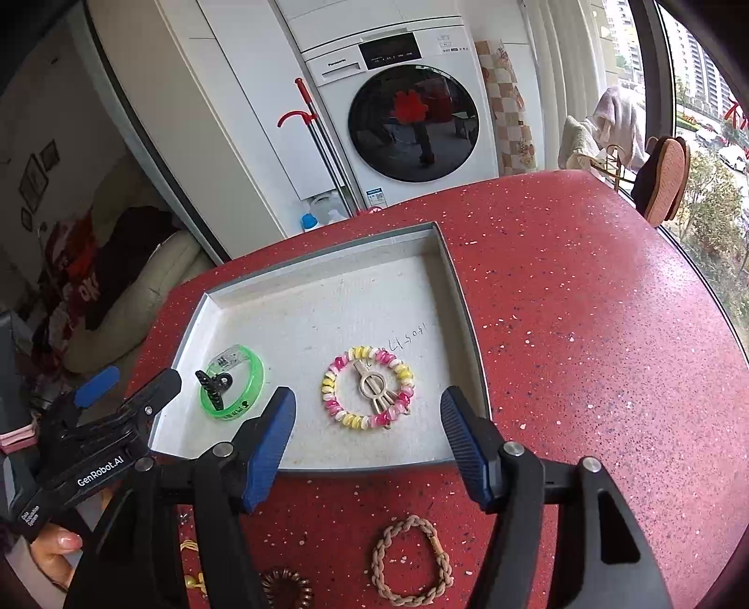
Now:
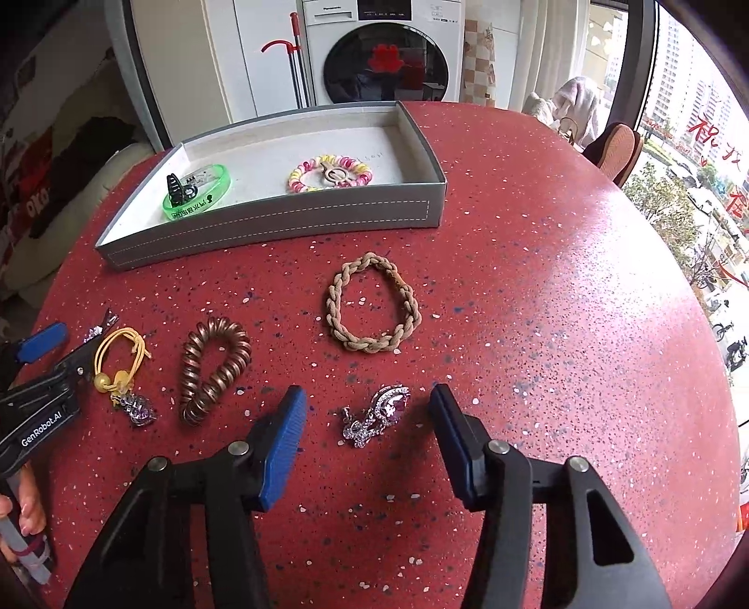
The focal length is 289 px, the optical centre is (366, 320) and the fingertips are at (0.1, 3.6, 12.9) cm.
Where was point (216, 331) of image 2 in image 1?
[282, 577]
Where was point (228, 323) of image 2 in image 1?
[291, 571]
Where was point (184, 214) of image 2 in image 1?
[224, 421]
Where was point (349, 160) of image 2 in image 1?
[386, 356]
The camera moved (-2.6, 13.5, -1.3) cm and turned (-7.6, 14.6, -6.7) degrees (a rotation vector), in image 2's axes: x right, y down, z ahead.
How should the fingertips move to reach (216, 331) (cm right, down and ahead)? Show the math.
Same point in image 1: (282, 577)
Lens distortion: too large to triangulate
Depth ≈ 13.8 cm
Right of the camera ≈ -7.9 cm
Down from the camera ≈ 0.6 cm
From the fingertips = (right, down, depth) - fingertips = (-7.9, 0.6, 13.8) - (0.1, 3.6, 12.9) = (-8.0, -3.0, 0.9) cm
Between the fingers? no
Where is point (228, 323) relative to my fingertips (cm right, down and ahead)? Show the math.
Same point in image 1: (291, 571)
Lens distortion: too large to triangulate
Depth ≈ 14.2 cm
Right of the camera ≈ -7.4 cm
Down from the camera ≈ 0.2 cm
From the fingertips = (right, down, depth) - fingertips = (-7.4, 0.2, 14.2) - (0.1, 3.6, 12.9) = (-7.5, -3.4, 1.3) cm
Between the fingers? no
